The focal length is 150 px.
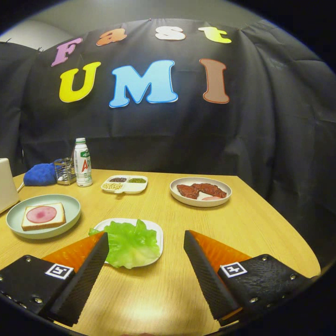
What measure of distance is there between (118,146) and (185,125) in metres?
0.35

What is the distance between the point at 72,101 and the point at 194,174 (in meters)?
0.86

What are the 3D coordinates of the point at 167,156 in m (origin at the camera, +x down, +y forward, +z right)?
(-0.068, 0.762, -0.005)

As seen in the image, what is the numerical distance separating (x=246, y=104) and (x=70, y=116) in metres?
0.99

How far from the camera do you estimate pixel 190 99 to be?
26.50 inches

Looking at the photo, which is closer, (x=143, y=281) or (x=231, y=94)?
(x=143, y=281)

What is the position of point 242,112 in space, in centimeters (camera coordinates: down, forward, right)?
(-33.6, 69.7, 40.5)

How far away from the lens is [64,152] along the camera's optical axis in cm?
76.6

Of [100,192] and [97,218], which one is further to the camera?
[100,192]

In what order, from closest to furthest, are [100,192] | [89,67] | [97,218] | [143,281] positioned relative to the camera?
[143,281] < [97,218] < [100,192] < [89,67]

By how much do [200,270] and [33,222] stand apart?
33.6cm

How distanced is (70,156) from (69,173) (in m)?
0.32

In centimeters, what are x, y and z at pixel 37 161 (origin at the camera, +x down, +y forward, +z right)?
(-6.5, 79.0, -91.6)

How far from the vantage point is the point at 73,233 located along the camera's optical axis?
24.3 cm

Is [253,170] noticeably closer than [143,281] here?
No

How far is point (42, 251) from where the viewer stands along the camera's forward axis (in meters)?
0.16

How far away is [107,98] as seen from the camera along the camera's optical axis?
689 millimetres

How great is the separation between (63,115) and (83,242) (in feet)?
3.07

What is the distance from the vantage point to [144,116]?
70.3 cm

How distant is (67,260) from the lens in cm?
6.9

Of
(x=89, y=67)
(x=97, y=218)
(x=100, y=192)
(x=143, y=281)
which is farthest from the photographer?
(x=89, y=67)

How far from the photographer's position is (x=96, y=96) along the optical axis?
0.69 meters

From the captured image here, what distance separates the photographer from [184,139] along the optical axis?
0.74m
